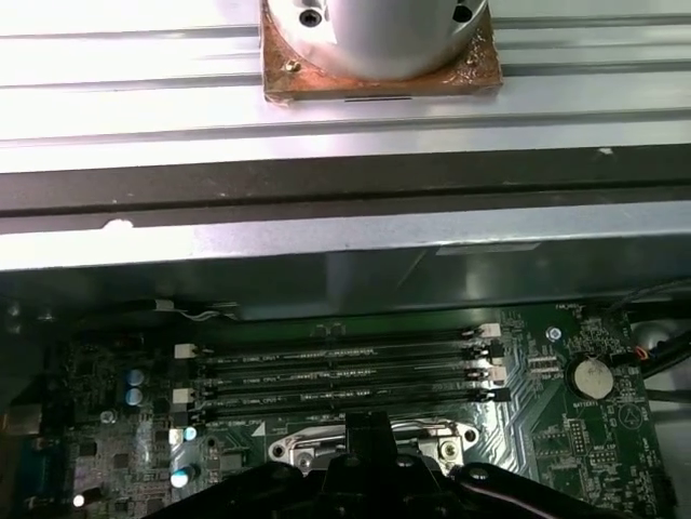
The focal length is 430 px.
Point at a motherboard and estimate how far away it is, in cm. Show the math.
Location: (526, 389)
Edges: (65, 411), (649, 410)
Span in the image = √((649 - 65)² + (411 - 410)²) = 584 px
True span ≈ 29.2 cm
Distance from the camera = focal length · true span / span in the image = 430 · 29.2 / 584 = 21.5 cm
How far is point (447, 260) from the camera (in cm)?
13.5
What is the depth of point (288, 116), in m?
0.28
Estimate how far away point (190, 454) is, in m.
0.20
